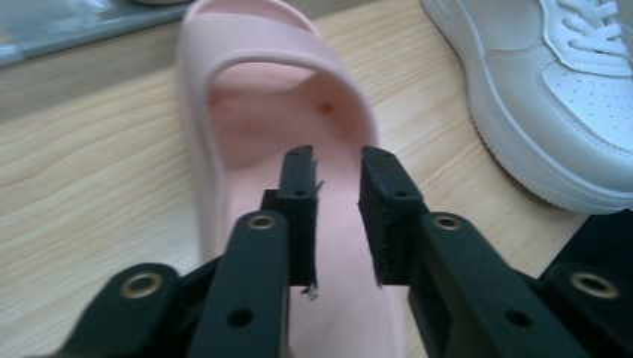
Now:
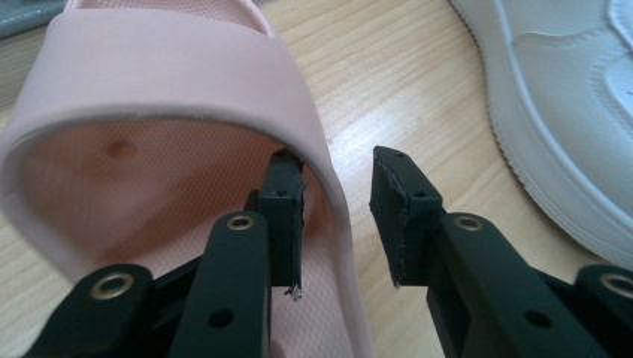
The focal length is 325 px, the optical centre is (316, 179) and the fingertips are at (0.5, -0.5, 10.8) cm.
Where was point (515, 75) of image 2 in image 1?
[487, 78]
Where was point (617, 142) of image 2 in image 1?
[556, 119]
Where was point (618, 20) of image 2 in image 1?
[549, 39]
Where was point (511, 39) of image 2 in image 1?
[483, 54]
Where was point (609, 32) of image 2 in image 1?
[544, 46]
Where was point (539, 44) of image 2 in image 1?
[501, 56]
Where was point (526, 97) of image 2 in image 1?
[494, 92]
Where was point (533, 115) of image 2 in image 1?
[499, 104]
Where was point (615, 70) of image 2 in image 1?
[549, 71]
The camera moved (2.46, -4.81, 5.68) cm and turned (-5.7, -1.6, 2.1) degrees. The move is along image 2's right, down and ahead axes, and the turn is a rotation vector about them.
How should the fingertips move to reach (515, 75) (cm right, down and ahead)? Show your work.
In image 1: (487, 78)
Lens distortion: small
With the camera's turn undone = (487, 78) rotated by (5.7, 1.6, -2.1) degrees = (501, 33)
Disparity in y = 33 − 75 = -42 px
Pixels from centre = 33 − 179 = -146 px
Depth = (focal length × move down − pixels from centre × move ahead) ÷ disparity = (325 × (-4.81) − (-146) × 5.68) ÷ (-42) = (-1563.25 − (-829.28)) ÷ (-42) = -733.97 ÷ (-42) = 17.5 cm
Right of the camera ≈ 10.9 cm
Down from the camera ≈ -5.6 cm
From the fingertips = (right, down, depth) − fingertips = (10.9, -5.6, 17.5) − (0.5, -0.5, 10.8) = (10.4, -5.1, 6.7) cm
Would closing now pinch that exact spot? no
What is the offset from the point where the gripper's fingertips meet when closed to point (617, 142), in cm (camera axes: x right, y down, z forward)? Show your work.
In image 1: (556, 119)
Lens distortion: small
With the camera's turn undone = (556, 119) rotated by (5.7, 1.6, -2.1) degrees = (574, 74)
Disparity in y = 74 − 142 = -68 px
Pixels from centre = 74 − 179 = -105 px
Depth = (focal length × move down − pixels from centre × move ahead) ÷ disparity = (325 × (-4.81) − (-105) × 5.68) ÷ (-68) = (-1563.25 − (-596.4)) ÷ (-68) = -966.85 ÷ (-68) = 14.2 cm
Right of the camera = (x − centre x) × depth ÷ focal length = (617 − 316) × 14.2 ÷ 325 = 13.2 cm
Down from the camera = (y − centre y) × depth ÷ focal length = (142 − 179) × 14.2 ÷ 325 = -1.6 cm
From the fingertips = (right, down, depth) − fingertips = (13.2, -1.6, 14.2) − (0.5, -0.5, 10.8) = (12.7, -1.1, 3.4) cm
Would closing now pinch that exact spot? no
